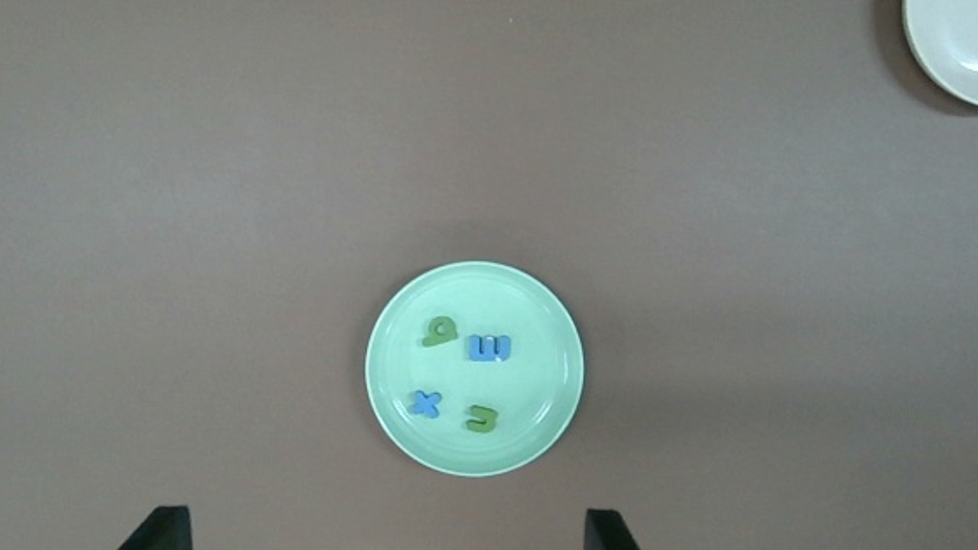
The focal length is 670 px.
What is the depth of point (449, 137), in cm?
62.7
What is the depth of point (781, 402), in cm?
64.5
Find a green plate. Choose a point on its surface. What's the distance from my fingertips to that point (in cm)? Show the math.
Where the fingertips would meet: at (387, 547), depth ≈ 16.4 cm
Green plate: at (476, 346), depth ≈ 63.0 cm
Ahead = object depth − fingertip depth = 63.0 − 16.4 = 46.6 cm
Right of the fingertips ≈ 5.5 cm
Down from the fingertips ≈ -1.3 cm
Straight-line distance = √(ahead² + right² + down²) = √(46.6² + 5.5² + (-1.3)²) = 46.9 cm
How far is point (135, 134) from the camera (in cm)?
62.6
